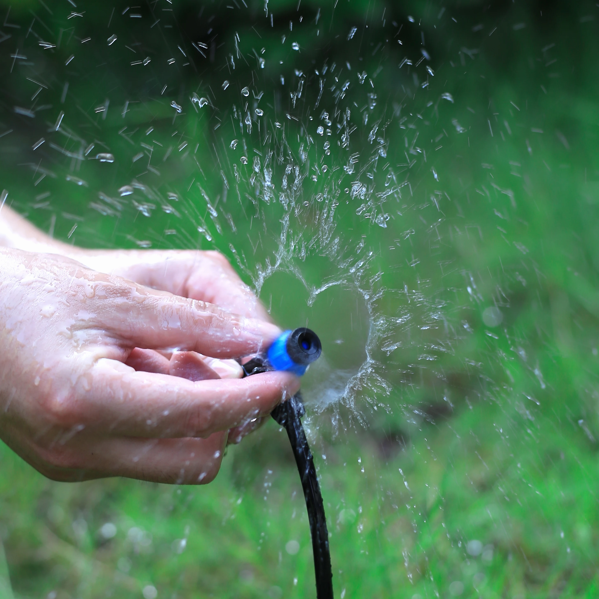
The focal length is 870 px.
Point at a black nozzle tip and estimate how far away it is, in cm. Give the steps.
Pixel: (303, 346)
Endpoints: (297, 329), (309, 363)
Apparent size = √((309 − 297)² + (363 − 329)²) = 36 px
Actual size ≈ 1.3 cm
Distance from the camera = focal length × actual size / apparent size = 870 × 1.3 / 36 = 31.4 cm
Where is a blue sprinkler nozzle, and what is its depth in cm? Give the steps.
Pixel: (295, 351)
Endpoints: (270, 363), (319, 339)
Apparent size = √((319 − 270)² + (363 − 339)²) = 55 px
Actual size ≈ 1.9 cm
Distance from the camera = focal length × actual size / apparent size = 870 × 1.9 / 55 = 30.1 cm
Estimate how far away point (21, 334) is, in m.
0.299
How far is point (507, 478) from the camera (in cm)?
43.7
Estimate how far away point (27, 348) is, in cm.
29.6
